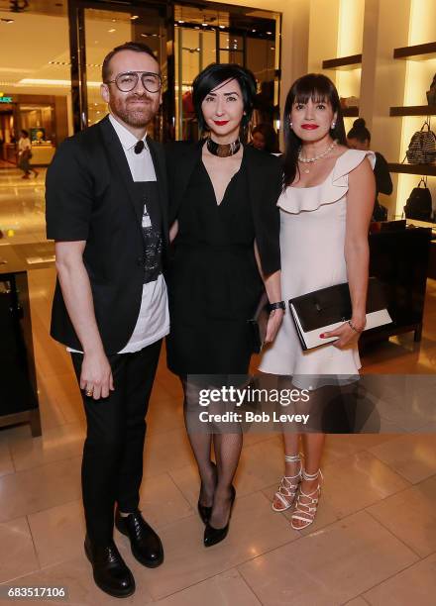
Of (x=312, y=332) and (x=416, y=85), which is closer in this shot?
(x=312, y=332)

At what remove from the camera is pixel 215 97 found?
1.65 meters

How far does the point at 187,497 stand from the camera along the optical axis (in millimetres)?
2232

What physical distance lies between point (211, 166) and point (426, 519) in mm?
1559

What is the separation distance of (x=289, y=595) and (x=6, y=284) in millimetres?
1808

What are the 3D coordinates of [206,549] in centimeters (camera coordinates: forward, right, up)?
(195, -4, -88)

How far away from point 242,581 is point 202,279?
1.00 metres

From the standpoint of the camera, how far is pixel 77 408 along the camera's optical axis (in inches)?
118

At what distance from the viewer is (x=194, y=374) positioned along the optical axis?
6.05 feet

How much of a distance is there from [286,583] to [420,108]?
4.84 m

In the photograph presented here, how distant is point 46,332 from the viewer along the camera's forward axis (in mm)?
4113

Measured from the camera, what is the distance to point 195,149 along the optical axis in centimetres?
174

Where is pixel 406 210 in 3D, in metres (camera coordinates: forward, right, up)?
(5.57, 1.93, 0.95)

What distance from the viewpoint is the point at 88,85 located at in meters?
6.62

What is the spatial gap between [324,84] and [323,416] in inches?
59.1

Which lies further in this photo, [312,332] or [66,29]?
[66,29]

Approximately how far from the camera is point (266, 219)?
1.73m

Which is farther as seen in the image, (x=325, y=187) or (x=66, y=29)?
(x=66, y=29)

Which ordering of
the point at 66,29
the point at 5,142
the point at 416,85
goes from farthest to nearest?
the point at 5,142 → the point at 66,29 → the point at 416,85

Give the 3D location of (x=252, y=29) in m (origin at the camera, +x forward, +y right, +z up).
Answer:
(7.04, 0.44, 3.55)

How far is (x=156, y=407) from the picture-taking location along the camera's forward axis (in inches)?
118

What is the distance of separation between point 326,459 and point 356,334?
86 centimetres

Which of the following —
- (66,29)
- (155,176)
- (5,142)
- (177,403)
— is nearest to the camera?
(155,176)
